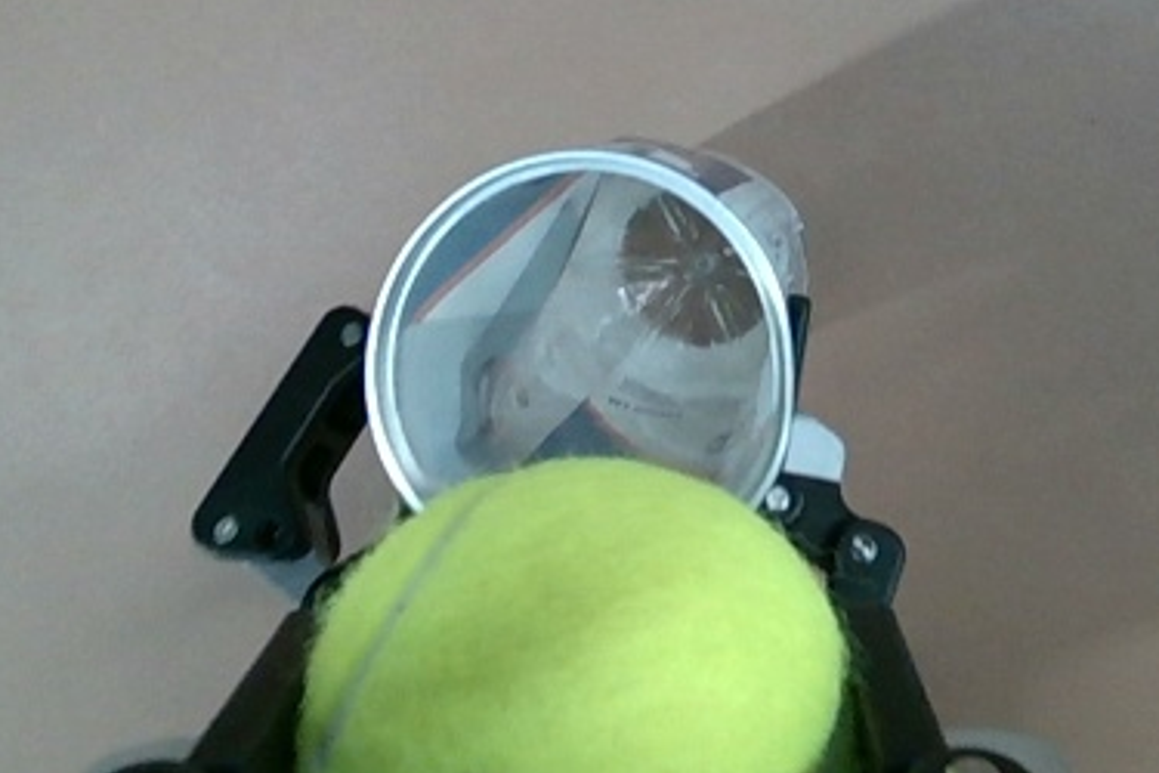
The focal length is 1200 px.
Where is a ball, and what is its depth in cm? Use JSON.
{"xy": [570, 712], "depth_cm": 11.2}
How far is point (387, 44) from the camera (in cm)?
41.0
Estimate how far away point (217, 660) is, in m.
0.46
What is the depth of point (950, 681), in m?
0.42
